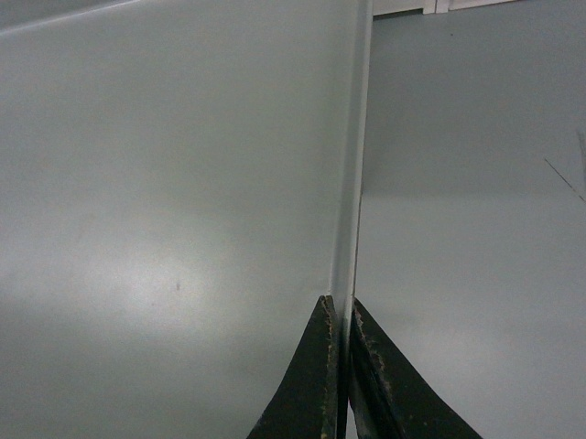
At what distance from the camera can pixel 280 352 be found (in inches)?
4.15

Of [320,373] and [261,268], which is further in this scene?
[261,268]

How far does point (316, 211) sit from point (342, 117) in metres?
0.038

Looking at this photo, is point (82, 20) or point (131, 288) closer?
point (131, 288)

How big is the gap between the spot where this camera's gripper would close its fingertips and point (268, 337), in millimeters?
22

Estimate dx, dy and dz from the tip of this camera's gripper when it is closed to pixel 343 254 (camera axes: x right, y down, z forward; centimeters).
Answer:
(0.4, -1.4, 0.7)

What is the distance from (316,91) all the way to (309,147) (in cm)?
2.5

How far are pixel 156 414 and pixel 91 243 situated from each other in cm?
7.1

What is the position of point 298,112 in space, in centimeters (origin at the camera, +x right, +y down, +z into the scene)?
(0.0, -4.3, 13.8)

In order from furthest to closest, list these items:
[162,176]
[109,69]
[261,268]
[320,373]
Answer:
1. [109,69]
2. [162,176]
3. [261,268]
4. [320,373]

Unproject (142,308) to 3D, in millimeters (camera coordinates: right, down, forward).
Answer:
(-53, 28, 124)

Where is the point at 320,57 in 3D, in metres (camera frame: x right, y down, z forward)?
(0.009, -0.068, 0.146)

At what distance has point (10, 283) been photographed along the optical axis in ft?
0.490

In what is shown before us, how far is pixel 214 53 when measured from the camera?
0.544 feet

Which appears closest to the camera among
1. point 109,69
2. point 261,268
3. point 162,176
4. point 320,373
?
point 320,373

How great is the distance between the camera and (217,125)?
0.485 feet

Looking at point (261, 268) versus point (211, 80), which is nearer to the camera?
point (261, 268)

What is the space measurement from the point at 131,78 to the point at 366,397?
17.7cm

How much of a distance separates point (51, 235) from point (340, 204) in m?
0.121

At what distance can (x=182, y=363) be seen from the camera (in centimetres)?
11.3

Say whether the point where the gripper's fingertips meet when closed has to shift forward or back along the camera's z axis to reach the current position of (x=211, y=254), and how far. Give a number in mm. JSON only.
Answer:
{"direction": "forward", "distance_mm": 22}

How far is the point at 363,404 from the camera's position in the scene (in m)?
0.074

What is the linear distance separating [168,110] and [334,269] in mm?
106

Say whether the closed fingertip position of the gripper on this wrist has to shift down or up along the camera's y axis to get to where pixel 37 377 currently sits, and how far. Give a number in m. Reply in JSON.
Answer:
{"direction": "down", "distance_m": 0.031}

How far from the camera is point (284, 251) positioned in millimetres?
117

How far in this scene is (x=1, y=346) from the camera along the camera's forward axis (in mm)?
139

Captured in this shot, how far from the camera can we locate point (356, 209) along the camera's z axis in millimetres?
115
